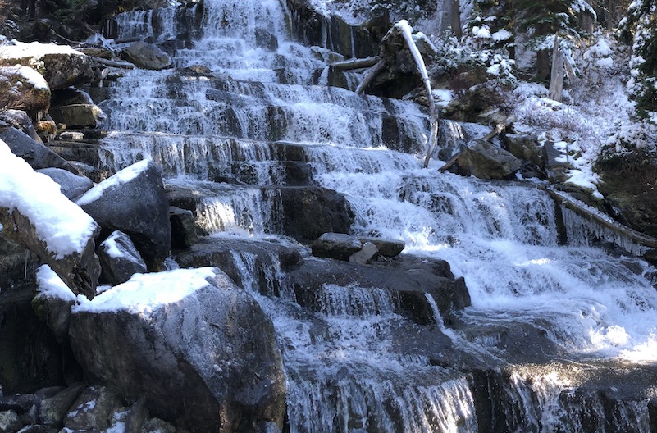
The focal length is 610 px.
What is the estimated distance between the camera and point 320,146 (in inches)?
573

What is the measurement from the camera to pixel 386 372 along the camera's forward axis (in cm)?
724

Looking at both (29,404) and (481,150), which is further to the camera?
(481,150)

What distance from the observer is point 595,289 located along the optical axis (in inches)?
427

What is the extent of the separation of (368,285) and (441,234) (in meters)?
3.79

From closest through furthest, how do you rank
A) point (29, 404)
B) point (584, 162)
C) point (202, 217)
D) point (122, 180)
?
point (29, 404)
point (122, 180)
point (202, 217)
point (584, 162)

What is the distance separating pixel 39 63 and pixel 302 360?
1037 centimetres

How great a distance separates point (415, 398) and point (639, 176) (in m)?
10.0

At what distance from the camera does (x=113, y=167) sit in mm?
11935

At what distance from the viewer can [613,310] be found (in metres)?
10.3

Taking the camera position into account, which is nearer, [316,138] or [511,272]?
[511,272]

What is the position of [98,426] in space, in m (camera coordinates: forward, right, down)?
(5.22, -1.89, 1.73)

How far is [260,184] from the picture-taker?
13.2 meters

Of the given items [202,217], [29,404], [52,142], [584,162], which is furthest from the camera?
[584,162]

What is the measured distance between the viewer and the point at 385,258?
1050 centimetres

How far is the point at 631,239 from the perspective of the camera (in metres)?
12.5

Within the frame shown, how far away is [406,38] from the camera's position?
58.6 feet

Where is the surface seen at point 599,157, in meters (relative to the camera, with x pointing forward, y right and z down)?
(14.55, 6.64, -1.46)

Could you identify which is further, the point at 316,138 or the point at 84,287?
the point at 316,138

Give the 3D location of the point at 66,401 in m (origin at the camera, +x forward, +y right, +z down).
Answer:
(5.43, -2.23, 1.58)

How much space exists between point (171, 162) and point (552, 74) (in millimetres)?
12894

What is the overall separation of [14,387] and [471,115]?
1659 cm

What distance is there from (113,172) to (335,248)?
15.1 ft
